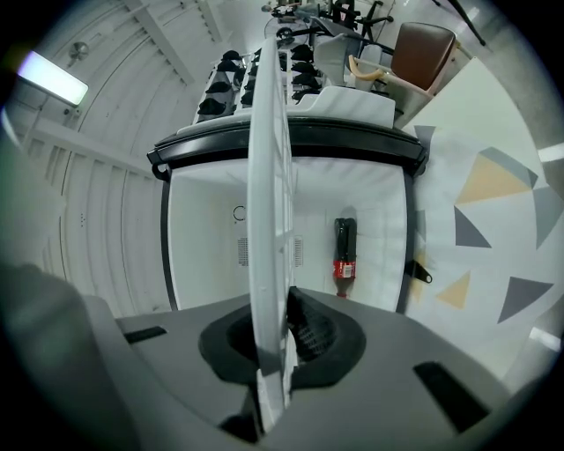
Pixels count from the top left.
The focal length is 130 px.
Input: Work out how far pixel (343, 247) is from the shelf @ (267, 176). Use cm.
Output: It comes to 33.0 cm.
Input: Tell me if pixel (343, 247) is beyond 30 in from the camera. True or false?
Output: False.
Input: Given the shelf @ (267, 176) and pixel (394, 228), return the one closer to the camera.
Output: Pretty sure it's the shelf @ (267, 176).
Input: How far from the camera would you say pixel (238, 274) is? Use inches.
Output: I'd say 15.4 in.
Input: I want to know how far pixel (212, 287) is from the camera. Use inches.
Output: Pixel (212, 287) sits about 11.9 in away.
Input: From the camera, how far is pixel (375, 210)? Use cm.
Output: I'd estimate 25.4 cm.
